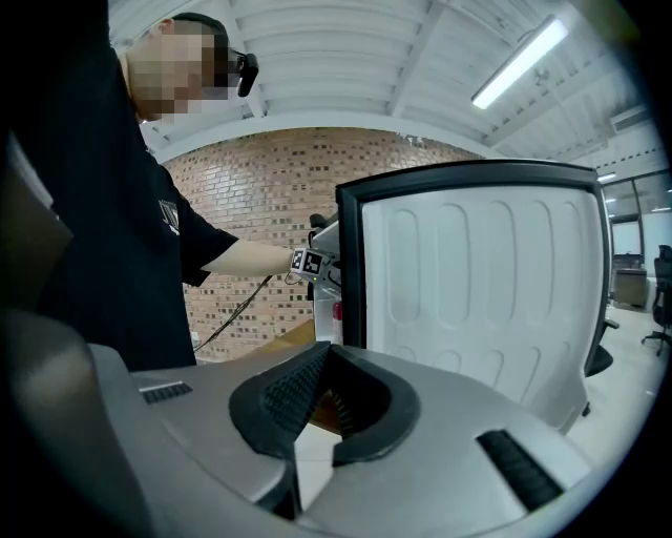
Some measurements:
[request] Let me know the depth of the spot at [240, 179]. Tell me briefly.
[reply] The depth is 127.5 cm.
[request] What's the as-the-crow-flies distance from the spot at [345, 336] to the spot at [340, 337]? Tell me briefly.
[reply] They're about 34.6 cm apart.
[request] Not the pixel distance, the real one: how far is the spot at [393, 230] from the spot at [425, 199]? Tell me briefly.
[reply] Just about 5.5 cm.
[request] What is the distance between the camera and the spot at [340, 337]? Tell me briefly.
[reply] It's roughly 53.4 cm from the lens.
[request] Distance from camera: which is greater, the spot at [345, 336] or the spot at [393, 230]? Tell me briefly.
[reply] I'd go with the spot at [345, 336].
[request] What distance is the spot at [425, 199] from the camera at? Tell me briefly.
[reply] It's 16.6 cm away.
